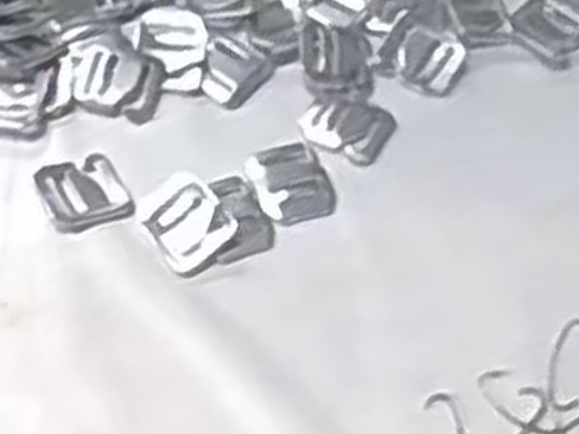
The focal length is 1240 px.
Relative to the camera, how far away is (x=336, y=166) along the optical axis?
0.52 m

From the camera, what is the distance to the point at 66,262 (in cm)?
47.2

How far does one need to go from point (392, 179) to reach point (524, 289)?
0.07m

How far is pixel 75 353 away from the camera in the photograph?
446 mm

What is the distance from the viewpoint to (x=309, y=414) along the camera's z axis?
44.9 cm

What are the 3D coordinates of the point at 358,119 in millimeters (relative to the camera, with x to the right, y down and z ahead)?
(29, -42, 531)

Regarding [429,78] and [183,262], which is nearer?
[183,262]

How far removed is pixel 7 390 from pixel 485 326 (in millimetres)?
183

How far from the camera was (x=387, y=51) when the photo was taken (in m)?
0.55

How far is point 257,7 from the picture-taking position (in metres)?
0.55

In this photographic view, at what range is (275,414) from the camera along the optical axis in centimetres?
44.6

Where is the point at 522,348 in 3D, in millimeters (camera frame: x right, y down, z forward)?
(88, 50, 478)

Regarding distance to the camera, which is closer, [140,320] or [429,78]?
[140,320]

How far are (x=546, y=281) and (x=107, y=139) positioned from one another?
0.19 m

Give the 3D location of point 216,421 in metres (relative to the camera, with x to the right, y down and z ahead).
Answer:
(-0.026, 0.072, 0.438)

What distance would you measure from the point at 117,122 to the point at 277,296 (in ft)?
0.34

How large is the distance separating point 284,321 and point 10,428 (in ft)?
0.36

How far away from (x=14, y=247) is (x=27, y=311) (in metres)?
0.03

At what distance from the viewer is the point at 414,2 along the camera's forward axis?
0.57 meters

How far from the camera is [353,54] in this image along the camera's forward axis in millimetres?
550

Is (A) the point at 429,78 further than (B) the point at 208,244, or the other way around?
(A) the point at 429,78
